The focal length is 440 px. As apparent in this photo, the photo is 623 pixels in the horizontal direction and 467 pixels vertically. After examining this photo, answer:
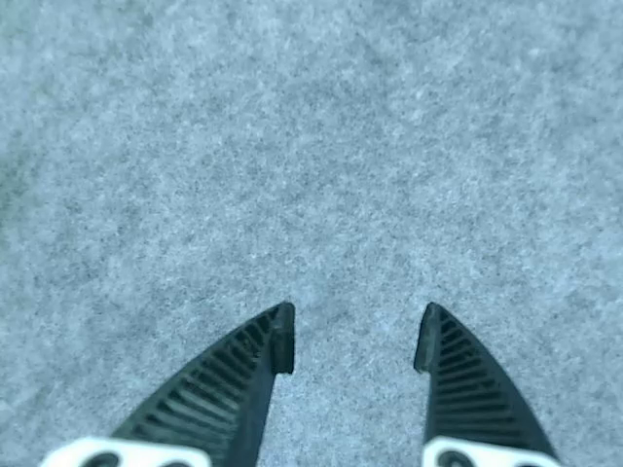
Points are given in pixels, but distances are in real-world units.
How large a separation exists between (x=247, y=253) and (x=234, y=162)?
1.35 inches

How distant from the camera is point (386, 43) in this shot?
0.155 meters

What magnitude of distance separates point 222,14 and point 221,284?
0.099 meters

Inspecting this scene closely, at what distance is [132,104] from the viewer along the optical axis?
0.535 feet

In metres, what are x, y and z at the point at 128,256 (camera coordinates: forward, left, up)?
(0.169, 0.075, -0.009)

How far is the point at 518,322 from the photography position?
6.44 inches

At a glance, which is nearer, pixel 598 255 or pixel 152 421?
pixel 152 421

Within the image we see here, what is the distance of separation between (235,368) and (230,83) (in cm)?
10.6

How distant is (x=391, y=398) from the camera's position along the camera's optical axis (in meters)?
0.169

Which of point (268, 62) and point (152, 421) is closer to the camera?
point (152, 421)

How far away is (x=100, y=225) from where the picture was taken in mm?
169

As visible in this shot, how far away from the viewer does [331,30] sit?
0.511 ft

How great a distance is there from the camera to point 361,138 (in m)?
0.160

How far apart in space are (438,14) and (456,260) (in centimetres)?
8.7

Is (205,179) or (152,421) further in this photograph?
(205,179)

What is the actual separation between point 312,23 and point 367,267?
0.090m

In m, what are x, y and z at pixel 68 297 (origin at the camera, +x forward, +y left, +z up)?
(0.173, 0.100, -0.025)

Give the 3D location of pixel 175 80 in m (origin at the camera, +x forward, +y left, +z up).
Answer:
(0.161, 0.055, 0.056)

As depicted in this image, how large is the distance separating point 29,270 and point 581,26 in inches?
8.75

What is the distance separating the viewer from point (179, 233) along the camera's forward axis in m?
0.167

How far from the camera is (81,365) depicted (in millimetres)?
176
